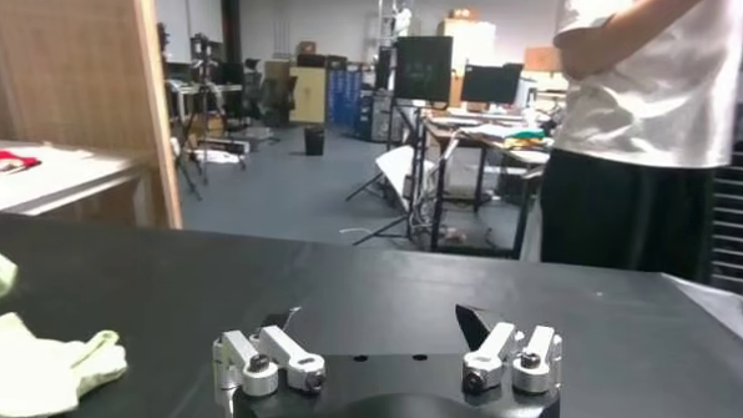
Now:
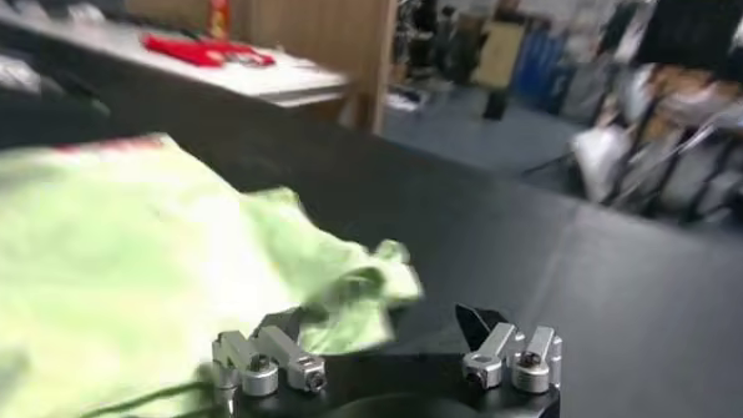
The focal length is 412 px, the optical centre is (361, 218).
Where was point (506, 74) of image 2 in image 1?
[320, 110]
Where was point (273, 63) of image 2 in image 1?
[38, 163]
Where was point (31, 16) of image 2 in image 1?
out of view
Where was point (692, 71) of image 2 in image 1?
[433, 100]
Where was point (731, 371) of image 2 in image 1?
[351, 344]
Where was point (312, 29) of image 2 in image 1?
[87, 115]
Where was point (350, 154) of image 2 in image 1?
[104, 251]
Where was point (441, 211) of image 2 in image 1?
[178, 285]
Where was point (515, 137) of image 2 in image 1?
[336, 168]
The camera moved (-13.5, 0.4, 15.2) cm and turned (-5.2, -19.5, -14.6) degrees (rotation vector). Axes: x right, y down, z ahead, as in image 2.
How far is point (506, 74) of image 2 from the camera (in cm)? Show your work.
In image 1: (320, 110)
Lens distortion: small
Corrected for the turn = (320, 110) rotated by (5.2, 19.5, 14.6) degrees = (498, 75)
Shift in x = 498 - 506 = -8 px, too small to triangulate
Estimated depth ≈ 735.2 cm
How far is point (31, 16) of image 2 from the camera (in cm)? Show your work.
In image 1: out of view, so can't triangulate
Estimated depth ≈ 112.3 cm
